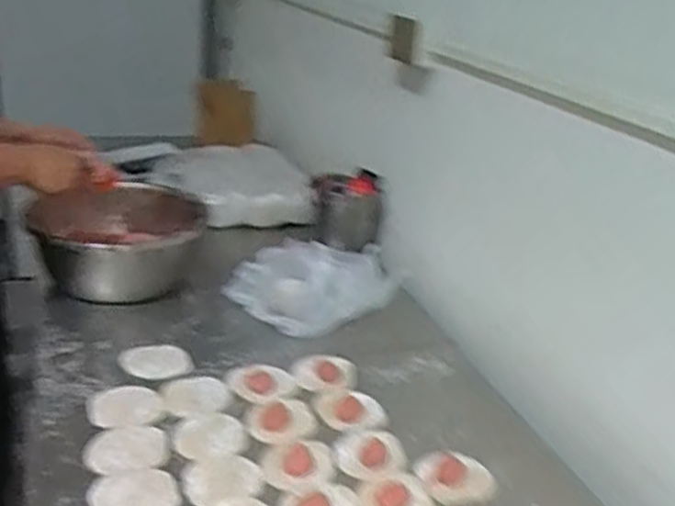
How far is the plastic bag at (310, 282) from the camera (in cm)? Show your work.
Edges: (226, 282), (394, 297)
True size ≈ 27.5 cm
Size in pixels = √((394 - 226)² + (297 - 282)²) = 169 px
Focal length ≈ 720 px
Depth = focal length · true size / size in pixels = 720 · 27.5 / 169 = 117.2 cm
